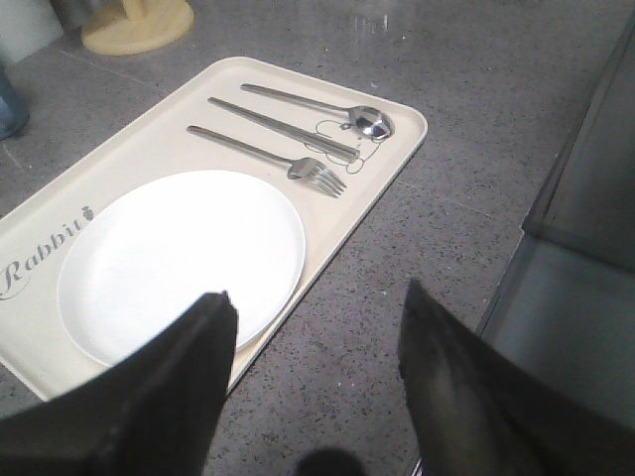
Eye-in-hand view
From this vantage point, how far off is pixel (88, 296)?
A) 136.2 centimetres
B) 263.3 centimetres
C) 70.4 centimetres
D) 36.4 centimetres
D) 36.4 centimetres
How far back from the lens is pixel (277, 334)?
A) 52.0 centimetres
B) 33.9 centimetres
B) 33.9 centimetres
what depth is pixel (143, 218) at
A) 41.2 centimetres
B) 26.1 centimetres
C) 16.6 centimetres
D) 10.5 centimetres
A) 41.2 centimetres
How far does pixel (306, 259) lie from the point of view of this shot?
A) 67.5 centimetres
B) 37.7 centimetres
B) 37.7 centimetres
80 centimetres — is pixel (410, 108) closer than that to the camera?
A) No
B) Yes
B) Yes
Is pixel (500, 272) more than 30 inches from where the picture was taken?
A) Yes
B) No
B) No
